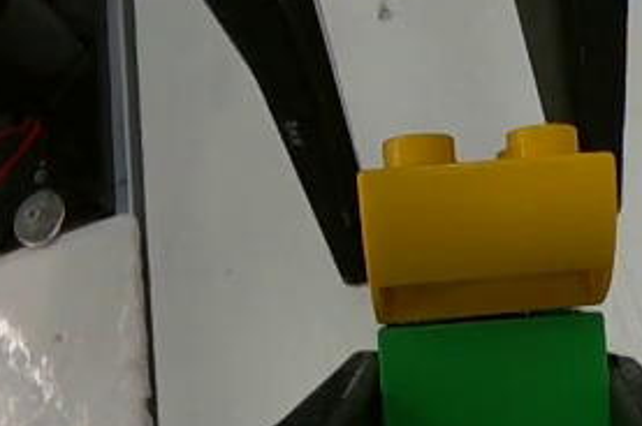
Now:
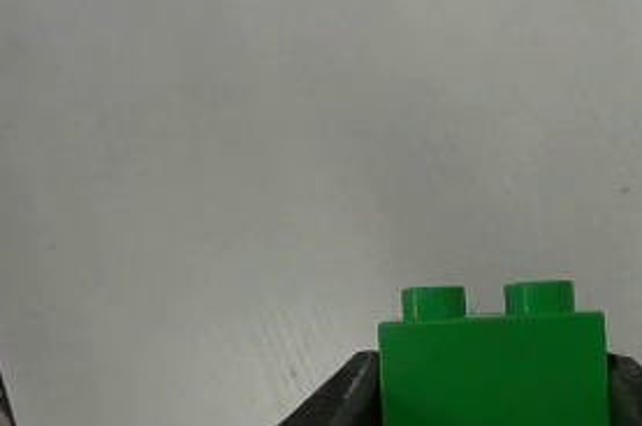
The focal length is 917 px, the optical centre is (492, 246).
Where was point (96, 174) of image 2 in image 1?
[284, 215]
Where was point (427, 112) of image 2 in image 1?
hidden
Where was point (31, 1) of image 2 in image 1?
hidden
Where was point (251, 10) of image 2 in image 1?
[463, 100]
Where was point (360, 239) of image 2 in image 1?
hidden
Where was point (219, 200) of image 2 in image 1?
hidden
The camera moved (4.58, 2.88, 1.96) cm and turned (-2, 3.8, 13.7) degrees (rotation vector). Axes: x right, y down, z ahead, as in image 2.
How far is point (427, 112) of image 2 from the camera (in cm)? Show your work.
In image 1: hidden, so can't triangulate
Estimated depth ≈ 35.1 cm
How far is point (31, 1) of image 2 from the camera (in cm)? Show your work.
In image 1: hidden, so can't triangulate
Estimated depth ≈ 42.8 cm
